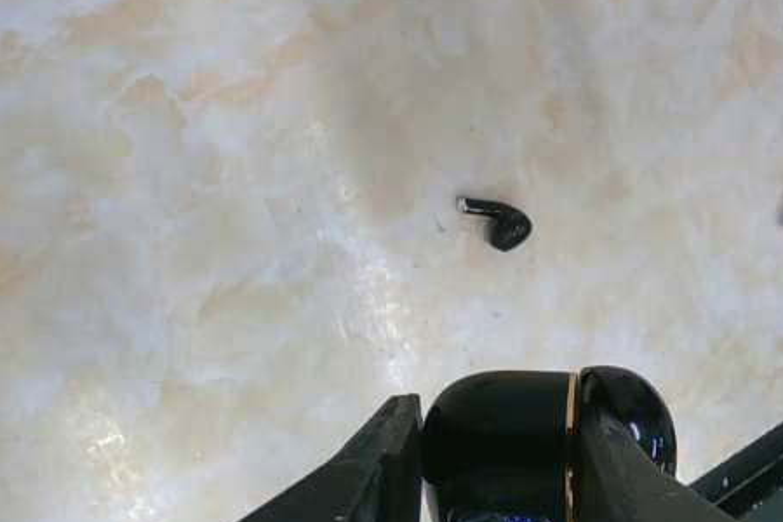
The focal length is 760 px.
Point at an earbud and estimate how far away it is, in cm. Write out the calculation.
Position in the image: (512, 223)
Opposite edges: (479, 200), (520, 242)
Size in the image = sqrt((520 - 479)**2 + (242 - 200)**2) = 59 px
True size ~ 2.4 cm
Distance = focal length * true size / size in the image = 760 * 2.4 / 59 = 30.9 cm
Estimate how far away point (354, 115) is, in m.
0.270
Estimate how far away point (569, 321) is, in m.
0.340
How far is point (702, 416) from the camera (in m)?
0.402
